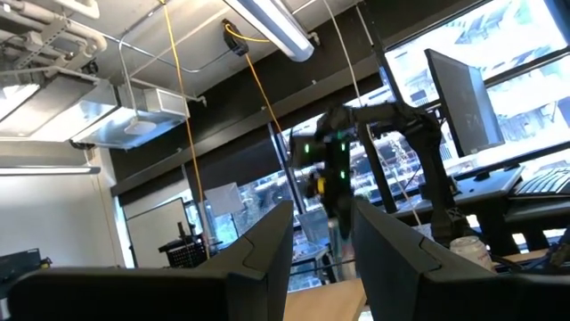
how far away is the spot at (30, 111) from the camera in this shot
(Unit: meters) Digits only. 2.7
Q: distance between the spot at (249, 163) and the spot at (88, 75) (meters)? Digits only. 1.9
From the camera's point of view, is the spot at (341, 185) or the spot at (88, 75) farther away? spot at (88, 75)
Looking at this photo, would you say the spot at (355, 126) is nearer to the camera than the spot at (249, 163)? yep
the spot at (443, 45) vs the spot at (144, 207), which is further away spot at (144, 207)
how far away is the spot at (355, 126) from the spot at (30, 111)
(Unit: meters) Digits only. 3.4
